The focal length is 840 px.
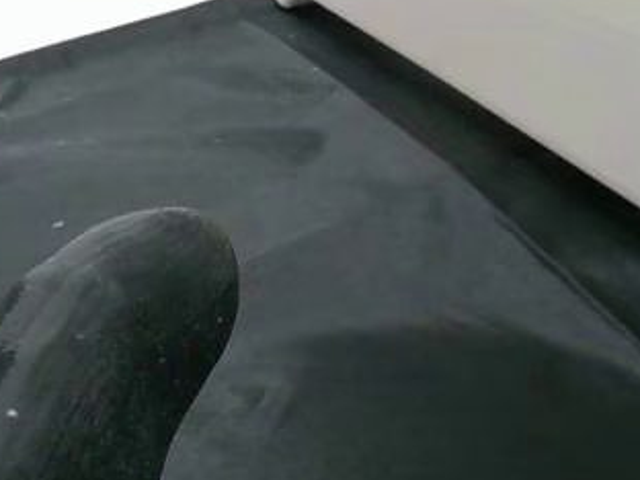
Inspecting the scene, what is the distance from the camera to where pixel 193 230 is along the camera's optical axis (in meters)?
0.097

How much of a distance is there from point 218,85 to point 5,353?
0.356 m

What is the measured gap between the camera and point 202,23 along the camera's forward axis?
0.489 meters

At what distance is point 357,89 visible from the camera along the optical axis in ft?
1.295

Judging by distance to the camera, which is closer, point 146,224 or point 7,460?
point 7,460

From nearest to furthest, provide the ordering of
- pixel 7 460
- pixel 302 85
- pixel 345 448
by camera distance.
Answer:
pixel 7 460
pixel 345 448
pixel 302 85

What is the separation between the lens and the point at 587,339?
0.805 ft

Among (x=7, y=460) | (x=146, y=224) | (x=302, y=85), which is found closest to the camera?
(x=7, y=460)

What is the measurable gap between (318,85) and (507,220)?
0.492 ft

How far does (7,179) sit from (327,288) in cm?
14.8

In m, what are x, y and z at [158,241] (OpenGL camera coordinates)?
(-0.016, 0.000, -0.088)

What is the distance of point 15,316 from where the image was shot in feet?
0.233

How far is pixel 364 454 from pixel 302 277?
2.90 inches

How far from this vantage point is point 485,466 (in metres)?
0.212

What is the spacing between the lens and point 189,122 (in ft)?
1.242

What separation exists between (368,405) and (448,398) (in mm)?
22

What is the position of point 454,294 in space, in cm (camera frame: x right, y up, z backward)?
(4.3, -1.7, -26.5)

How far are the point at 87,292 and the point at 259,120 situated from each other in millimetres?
306

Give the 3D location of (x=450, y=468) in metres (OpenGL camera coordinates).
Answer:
(0.033, -0.058, -0.212)

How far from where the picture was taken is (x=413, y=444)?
220mm

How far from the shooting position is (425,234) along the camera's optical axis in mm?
289

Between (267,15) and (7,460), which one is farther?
(267,15)

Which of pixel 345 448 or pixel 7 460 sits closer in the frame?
pixel 7 460
